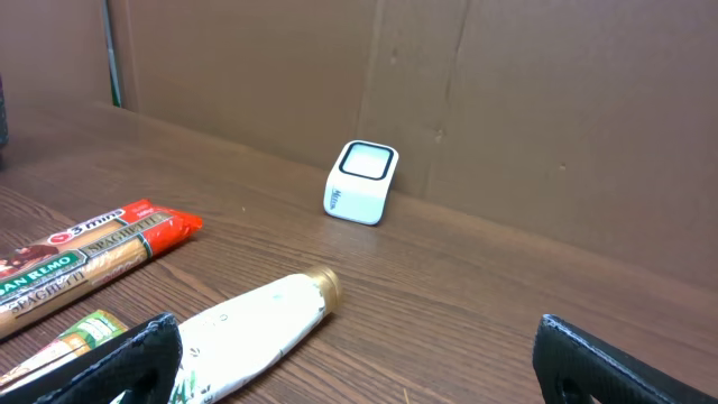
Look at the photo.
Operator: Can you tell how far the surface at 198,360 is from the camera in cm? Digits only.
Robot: 24.2
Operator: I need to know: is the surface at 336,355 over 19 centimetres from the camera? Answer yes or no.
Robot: yes
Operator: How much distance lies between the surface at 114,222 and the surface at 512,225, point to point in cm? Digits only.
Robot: 55.7
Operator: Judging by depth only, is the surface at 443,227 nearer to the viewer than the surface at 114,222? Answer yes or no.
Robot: no
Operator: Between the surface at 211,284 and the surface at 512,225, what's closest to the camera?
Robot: surface at 211,284
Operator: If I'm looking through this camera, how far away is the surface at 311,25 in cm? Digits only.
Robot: 64.1
